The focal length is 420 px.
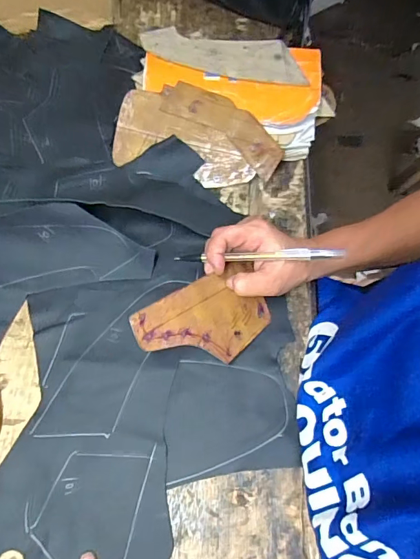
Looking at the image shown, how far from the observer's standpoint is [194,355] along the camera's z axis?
1.327 ft

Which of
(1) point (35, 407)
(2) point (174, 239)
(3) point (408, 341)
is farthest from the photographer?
(2) point (174, 239)

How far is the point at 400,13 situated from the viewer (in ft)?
5.321

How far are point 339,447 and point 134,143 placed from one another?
38.3 cm

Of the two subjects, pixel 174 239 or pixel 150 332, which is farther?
pixel 174 239

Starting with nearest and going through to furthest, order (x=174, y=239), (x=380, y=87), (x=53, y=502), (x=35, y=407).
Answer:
(x=53, y=502)
(x=35, y=407)
(x=174, y=239)
(x=380, y=87)

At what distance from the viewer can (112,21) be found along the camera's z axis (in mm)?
580

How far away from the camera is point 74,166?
49.0 cm

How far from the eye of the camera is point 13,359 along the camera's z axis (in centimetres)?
40.7

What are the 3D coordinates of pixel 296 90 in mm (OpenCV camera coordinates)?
(97, -209, 484)

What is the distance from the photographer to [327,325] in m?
0.394

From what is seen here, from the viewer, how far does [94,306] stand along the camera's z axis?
427 millimetres

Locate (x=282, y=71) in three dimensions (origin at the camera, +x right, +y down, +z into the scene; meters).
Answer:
(0.082, -0.231, 0.488)

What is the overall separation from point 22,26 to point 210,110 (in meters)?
0.292

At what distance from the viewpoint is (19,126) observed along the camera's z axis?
51.1 centimetres

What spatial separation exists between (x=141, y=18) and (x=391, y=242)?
458 mm

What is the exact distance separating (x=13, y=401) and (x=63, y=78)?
1.286 ft

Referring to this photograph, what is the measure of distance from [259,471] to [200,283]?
18.0cm

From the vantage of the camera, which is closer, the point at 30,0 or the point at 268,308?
the point at 268,308

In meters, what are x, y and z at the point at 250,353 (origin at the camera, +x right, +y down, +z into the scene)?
(0.040, 0.074, 0.404)

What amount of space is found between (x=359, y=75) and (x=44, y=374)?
1.554m

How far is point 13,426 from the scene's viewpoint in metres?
0.380

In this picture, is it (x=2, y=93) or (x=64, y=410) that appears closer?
(x=64, y=410)
